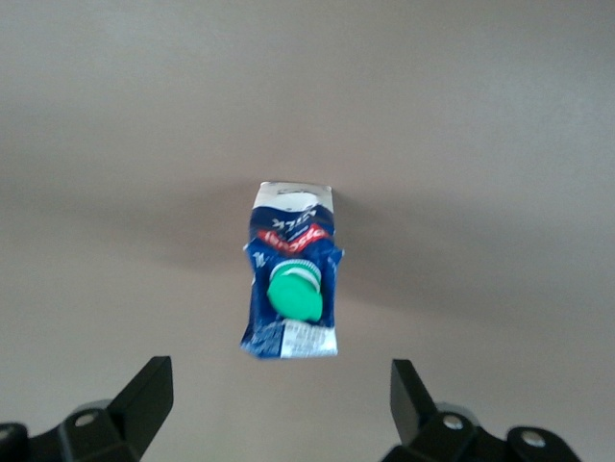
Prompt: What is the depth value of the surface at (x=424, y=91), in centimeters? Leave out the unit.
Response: 36.8

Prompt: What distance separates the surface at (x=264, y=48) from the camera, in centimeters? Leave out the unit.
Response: 35.5

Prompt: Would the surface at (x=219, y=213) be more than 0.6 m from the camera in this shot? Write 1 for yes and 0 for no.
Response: 0

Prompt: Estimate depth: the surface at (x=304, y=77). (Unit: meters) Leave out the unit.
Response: 0.364

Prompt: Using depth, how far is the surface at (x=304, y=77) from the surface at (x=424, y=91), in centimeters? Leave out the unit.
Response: 12.0

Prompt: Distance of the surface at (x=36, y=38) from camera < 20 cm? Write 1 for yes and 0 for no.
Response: 0

